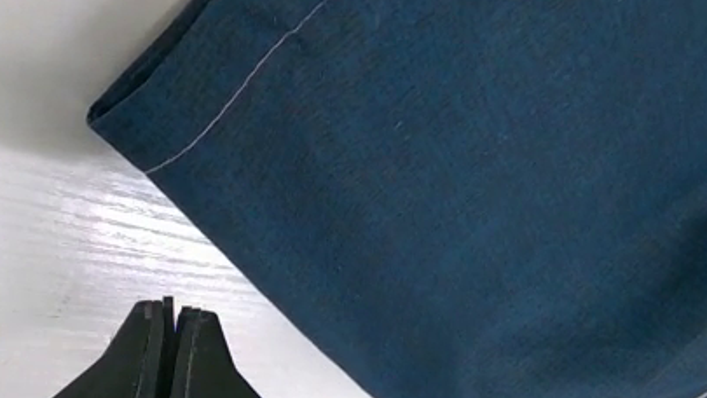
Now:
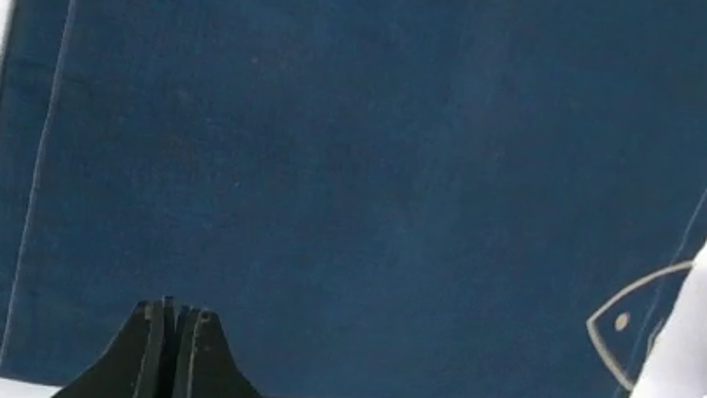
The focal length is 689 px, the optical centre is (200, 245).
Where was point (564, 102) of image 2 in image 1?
out of view
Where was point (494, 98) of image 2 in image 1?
out of view
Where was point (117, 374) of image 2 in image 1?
on the gripper
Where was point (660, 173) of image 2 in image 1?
out of view
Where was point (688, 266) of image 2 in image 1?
out of view
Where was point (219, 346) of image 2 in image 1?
on the gripper
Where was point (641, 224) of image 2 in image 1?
out of view
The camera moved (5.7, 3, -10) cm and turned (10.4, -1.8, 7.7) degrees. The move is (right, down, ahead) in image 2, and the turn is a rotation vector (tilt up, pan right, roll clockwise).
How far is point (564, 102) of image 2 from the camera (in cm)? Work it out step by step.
Same point in image 1: out of view, so can't triangulate
Depth ~ 36.0 cm
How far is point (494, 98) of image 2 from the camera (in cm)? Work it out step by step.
Same point in image 1: out of view, so can't triangulate
Depth ~ 34.1 cm
